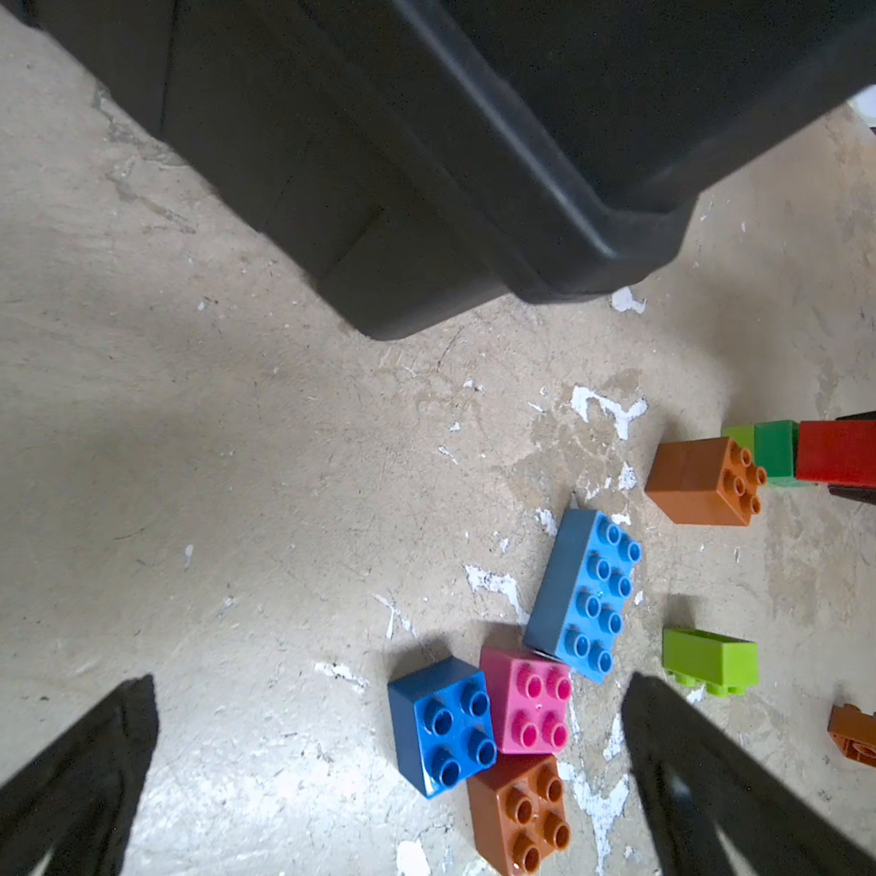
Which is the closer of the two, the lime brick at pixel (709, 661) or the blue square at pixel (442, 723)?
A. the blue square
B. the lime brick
A. the blue square
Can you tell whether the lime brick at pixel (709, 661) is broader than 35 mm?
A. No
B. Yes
A. No
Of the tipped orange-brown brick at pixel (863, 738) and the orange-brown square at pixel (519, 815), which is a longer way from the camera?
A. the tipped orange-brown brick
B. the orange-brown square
A. the tipped orange-brown brick
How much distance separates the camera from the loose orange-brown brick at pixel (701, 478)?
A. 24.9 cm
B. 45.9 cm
A. 24.9 cm
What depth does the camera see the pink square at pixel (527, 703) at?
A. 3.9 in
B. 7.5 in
B. 7.5 in
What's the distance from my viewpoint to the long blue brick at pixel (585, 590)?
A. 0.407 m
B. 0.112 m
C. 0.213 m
C. 0.213 m
